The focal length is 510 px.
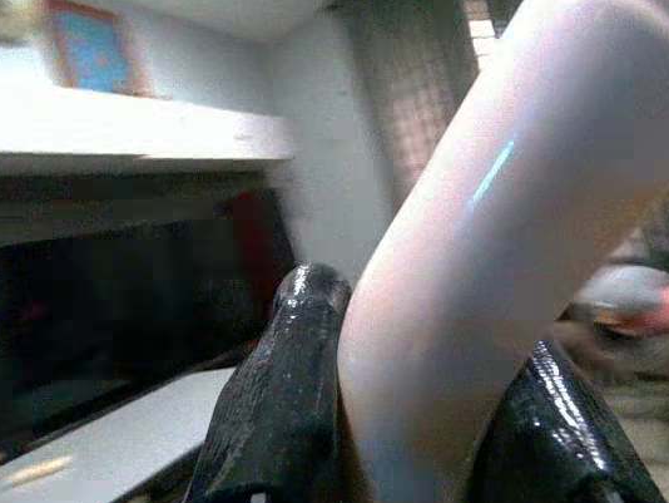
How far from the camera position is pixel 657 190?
65mm

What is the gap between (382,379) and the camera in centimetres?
6.1

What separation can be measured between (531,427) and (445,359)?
13 millimetres

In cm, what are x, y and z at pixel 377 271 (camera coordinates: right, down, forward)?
(0.5, 0.3, 6.3)

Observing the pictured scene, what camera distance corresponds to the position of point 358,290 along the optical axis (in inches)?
2.61

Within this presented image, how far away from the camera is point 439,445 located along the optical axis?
6.1 centimetres

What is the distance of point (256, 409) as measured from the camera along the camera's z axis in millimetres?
59

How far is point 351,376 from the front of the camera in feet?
0.209

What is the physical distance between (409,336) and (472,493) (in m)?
0.026

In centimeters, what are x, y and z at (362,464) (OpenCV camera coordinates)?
(0.4, 2.7, 6.3)

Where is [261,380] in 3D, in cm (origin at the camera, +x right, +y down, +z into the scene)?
(-0.9, 1.6, 6.3)

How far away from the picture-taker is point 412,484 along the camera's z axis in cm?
6.2

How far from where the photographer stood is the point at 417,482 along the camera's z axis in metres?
0.062

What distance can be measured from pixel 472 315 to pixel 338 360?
0.019 metres

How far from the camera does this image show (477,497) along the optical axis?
67 millimetres

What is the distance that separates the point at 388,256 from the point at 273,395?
22mm
